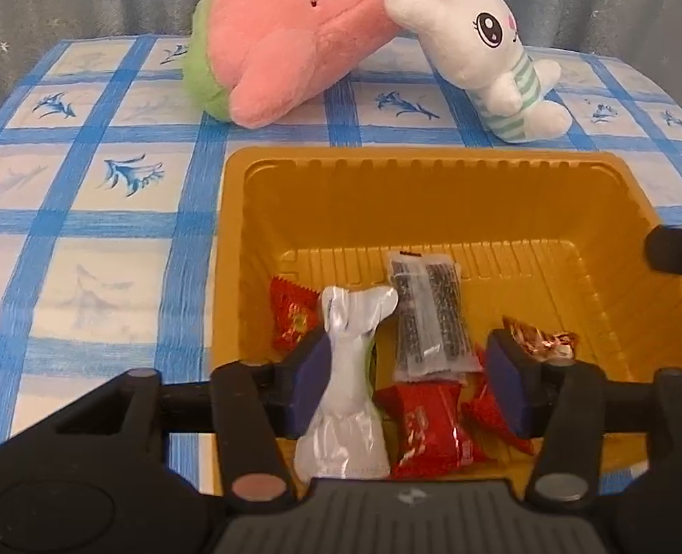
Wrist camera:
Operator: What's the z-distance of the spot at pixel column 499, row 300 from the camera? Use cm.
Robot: About 32.3cm
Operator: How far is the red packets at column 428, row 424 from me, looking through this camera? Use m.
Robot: About 0.237m
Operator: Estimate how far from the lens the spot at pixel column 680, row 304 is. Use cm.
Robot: About 25.7cm
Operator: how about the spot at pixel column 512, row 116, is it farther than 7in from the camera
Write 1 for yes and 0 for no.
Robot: 1
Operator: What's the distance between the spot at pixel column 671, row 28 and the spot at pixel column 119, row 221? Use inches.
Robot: About 31.6in
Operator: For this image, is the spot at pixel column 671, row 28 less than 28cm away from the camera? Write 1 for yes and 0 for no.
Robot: 0
